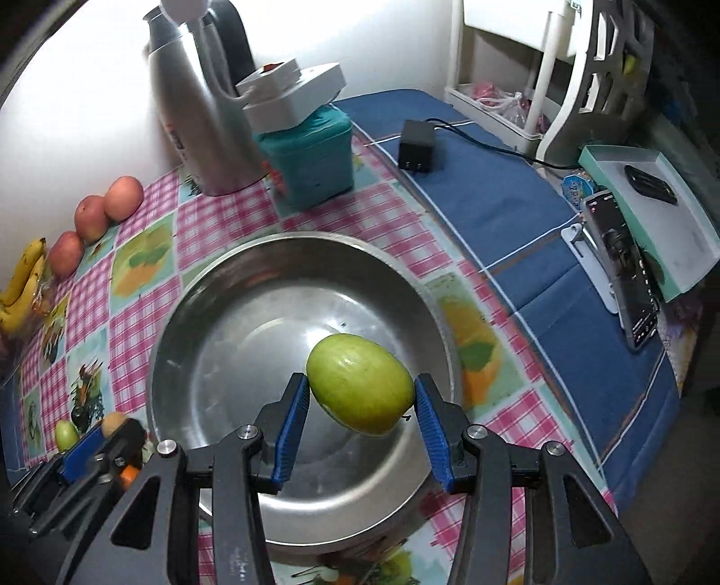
distance camera to the spot at 302,126: 19.7 cm.
distant one of the spot at 453,505, the spot at 149,146: The spot at 149,146.
the spot at 361,447 range from camera: 17.6 cm.
line length the spot at 361,447 to the spot at 149,146: 51.2 cm.
camera range to the spot at 405,527: 14.2 cm.
